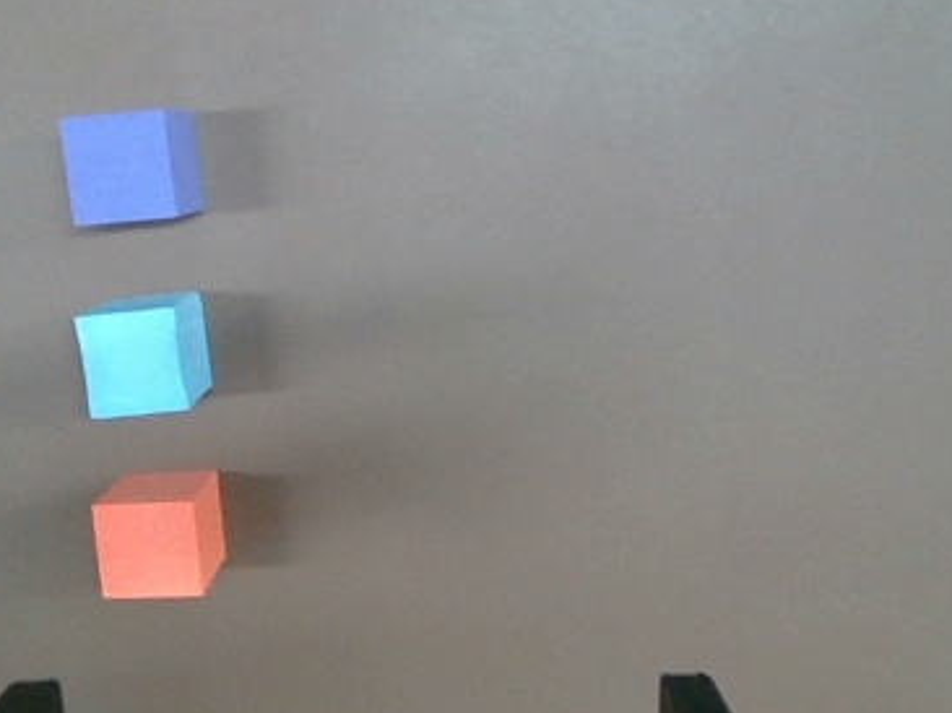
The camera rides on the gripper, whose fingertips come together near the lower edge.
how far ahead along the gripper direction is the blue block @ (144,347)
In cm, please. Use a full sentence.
The forward distance from the fingertips along the tool axis to the blue block @ (144,347) is 40.9cm.
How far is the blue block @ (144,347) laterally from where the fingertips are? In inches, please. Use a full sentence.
The left-right offset of the blue block @ (144,347) with respect to the end effector is 5.8in to the left.
